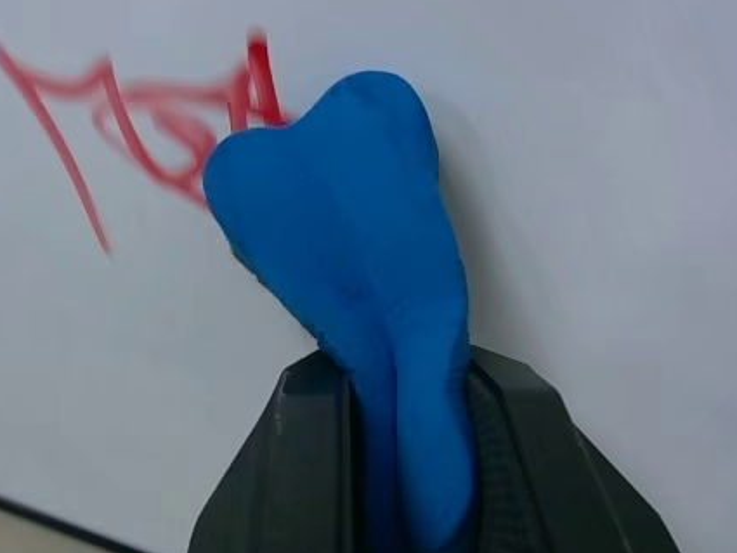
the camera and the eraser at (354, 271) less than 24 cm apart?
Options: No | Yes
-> Yes
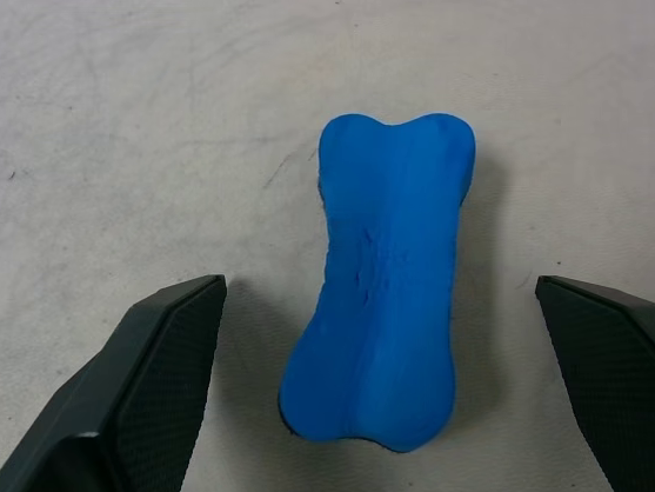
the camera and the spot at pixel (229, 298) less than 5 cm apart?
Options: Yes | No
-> No
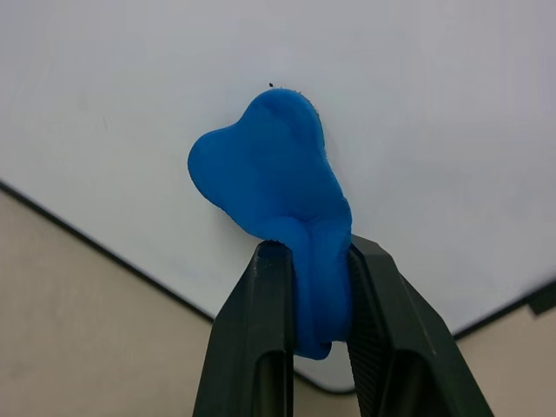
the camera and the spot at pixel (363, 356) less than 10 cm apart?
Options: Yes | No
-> Yes
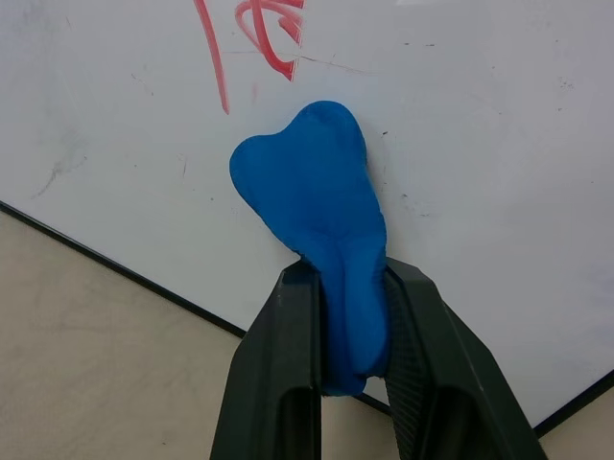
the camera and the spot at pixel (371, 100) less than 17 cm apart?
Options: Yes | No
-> Yes
